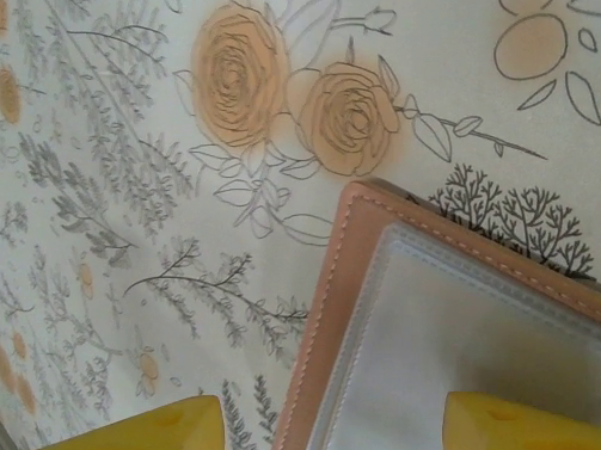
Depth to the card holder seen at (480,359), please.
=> The card holder seen at (480,359) sits 0.09 meters from the camera.
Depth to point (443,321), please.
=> Point (443,321) sits 0.10 meters from the camera.
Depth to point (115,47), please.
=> Point (115,47) sits 0.17 meters from the camera.
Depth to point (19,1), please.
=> Point (19,1) sits 0.22 meters from the camera.
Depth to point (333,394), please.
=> Point (333,394) sits 0.12 meters from the camera.
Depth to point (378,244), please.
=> Point (378,244) sits 0.11 meters from the camera.
